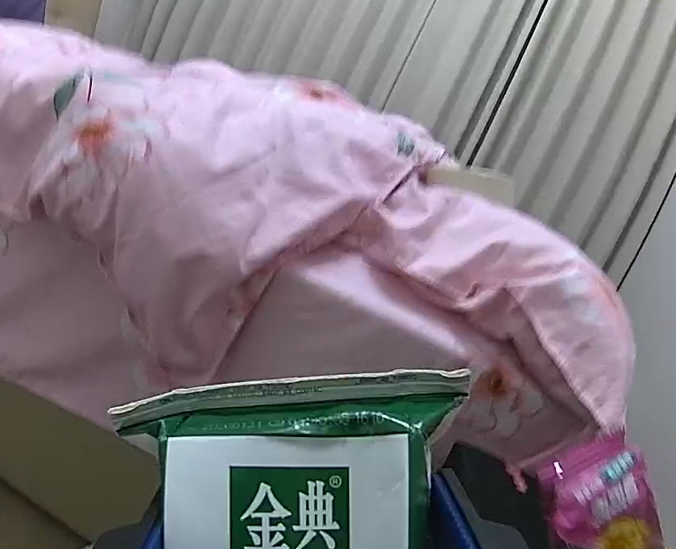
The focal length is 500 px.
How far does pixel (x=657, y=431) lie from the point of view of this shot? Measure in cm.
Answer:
130.0 centimetres
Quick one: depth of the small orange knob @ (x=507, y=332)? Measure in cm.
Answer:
small orange knob not found
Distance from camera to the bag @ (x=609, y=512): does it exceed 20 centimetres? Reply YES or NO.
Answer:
NO
